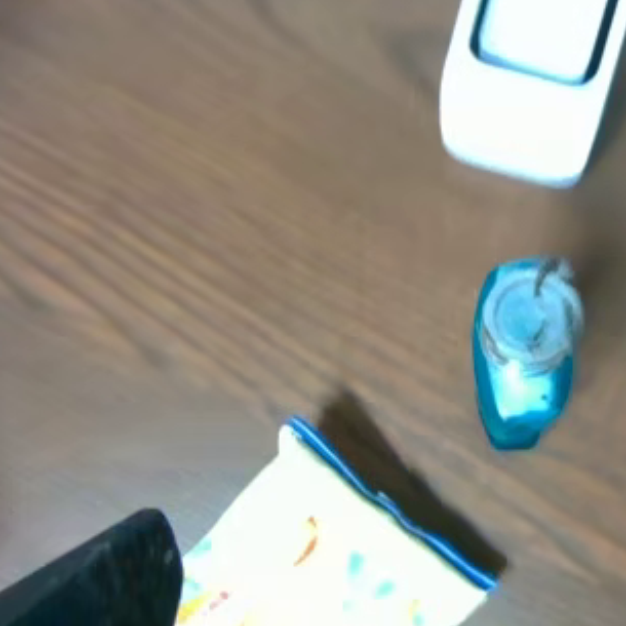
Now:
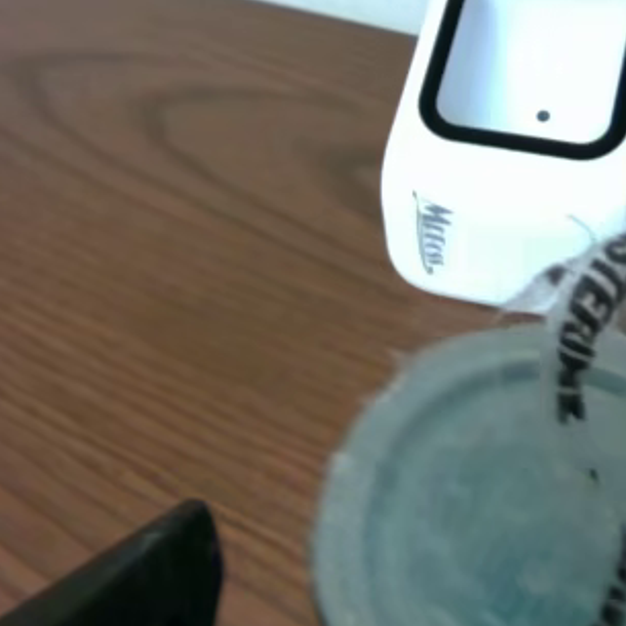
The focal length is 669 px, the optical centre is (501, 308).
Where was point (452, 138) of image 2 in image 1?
[488, 64]
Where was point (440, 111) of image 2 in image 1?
[481, 44]
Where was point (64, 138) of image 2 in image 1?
[191, 7]
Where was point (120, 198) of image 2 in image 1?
[245, 64]
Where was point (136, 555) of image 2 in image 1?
on the gripper
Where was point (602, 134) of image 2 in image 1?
[582, 72]
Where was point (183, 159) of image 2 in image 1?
[285, 32]
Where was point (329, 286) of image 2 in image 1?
[399, 143]
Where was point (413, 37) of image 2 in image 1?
out of view
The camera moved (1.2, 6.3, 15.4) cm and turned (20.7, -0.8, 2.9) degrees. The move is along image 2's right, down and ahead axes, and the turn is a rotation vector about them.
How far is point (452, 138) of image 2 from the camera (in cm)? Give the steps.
Same point in image 1: (488, 64)
Lens distortion: small
With the camera's turn undone = (488, 64) rotated by (-20.7, 0.8, -2.9) degrees = (492, 316)
Parallax in y = 316 − 138 = 178 px
Pixels from centre = 316 − 308 = 8 px
Depth = (focal length × move down − pixels from centre × move ahead) ÷ parallax = (669 × 6.3 − 8 × 15.4) ÷ 178 = (4214.7 − 123.2) ÷ 178 = 4091.5 ÷ 178 = 23.0 cm
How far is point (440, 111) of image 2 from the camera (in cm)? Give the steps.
Same point in image 1: (481, 44)
Lens distortion: small
With the camera's turn undone = (481, 44) rotated by (-20.7, 0.8, -2.9) degrees = (485, 299)
Parallax in y = 299 − 111 = 188 px
Pixels from centre = 299 − 308 = -9 px
Depth = (focal length × move down − pixels from centre × move ahead) ÷ parallax = (669 × 6.3 − (-9) × 15.4) ÷ 188 = (4214.7 − (-138.6)) ÷ 188 = 4353.3 ÷ 188 = 23.2 cm
